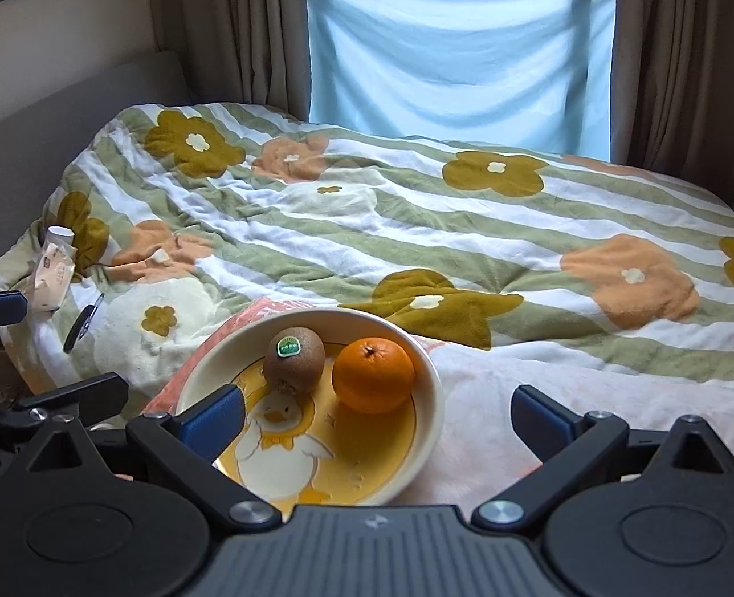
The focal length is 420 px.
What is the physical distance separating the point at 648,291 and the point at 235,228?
2.950 feet

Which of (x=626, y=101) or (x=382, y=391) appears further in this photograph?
(x=626, y=101)

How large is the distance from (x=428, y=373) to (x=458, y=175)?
0.820m

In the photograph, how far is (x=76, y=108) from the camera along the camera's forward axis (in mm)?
1016

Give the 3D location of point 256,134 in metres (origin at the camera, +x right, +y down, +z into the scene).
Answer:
(-0.371, -0.545, 1.317)

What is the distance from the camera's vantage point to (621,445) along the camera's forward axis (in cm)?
7.7

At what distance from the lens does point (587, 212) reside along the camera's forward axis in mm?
867

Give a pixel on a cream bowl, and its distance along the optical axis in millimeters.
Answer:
[429,394], 299 millimeters

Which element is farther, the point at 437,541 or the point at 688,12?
the point at 688,12

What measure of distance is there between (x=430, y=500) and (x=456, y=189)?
0.840 metres

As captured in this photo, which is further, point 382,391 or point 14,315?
point 382,391

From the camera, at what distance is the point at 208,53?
135.2 centimetres

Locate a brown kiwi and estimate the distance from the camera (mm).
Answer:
(294, 359), 324 mm

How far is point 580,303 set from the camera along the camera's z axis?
0.645m

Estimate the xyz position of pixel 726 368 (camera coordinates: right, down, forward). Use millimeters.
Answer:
(588, 120, 502)

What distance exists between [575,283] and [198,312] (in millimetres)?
684

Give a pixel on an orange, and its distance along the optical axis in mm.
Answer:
(374, 374), 296 mm

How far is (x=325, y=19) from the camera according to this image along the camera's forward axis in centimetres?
133.7

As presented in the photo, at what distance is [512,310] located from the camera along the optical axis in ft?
2.123

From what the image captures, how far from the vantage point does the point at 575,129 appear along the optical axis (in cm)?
130.6
